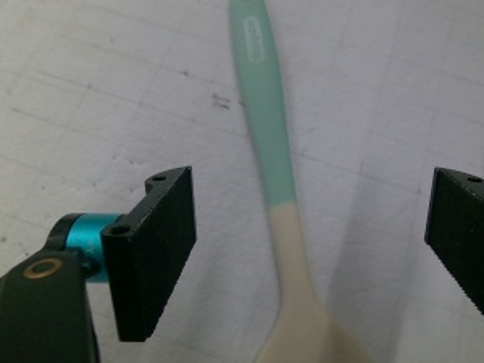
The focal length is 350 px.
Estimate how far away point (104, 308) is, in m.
0.108
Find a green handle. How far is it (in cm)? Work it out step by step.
Location: (257, 63)
Opposite edges: (243, 97), (281, 90)
Size in pixels = √((281 − 243)² + (97 − 90)²) = 39 px
Physical size ≈ 1.6 cm
Distance = focal length × physical size ÷ size in pixels = 350 × 1.6 ÷ 39 = 14.4 cm
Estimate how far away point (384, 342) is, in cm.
12.1
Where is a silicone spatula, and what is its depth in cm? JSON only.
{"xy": [308, 341], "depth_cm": 11.9}
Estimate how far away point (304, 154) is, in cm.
14.3
